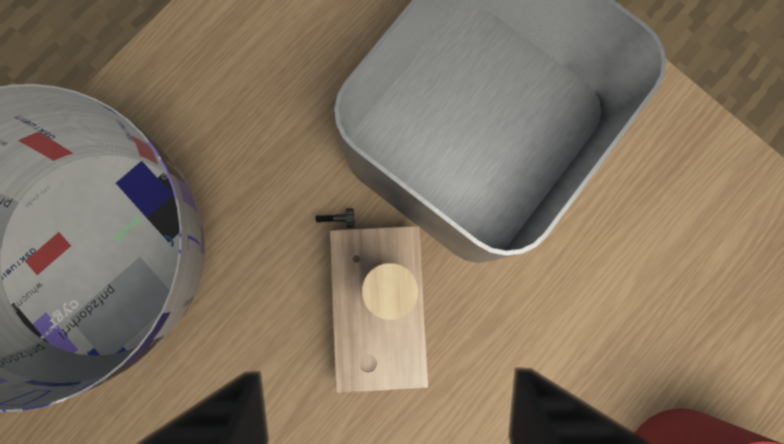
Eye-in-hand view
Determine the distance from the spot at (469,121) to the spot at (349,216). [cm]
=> 12
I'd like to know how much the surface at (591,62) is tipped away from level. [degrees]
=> 90
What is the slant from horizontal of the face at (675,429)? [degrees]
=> 90
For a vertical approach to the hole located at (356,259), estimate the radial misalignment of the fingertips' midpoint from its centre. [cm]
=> 5
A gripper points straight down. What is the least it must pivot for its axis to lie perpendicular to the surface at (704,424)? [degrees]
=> 90
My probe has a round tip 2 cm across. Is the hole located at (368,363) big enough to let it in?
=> no
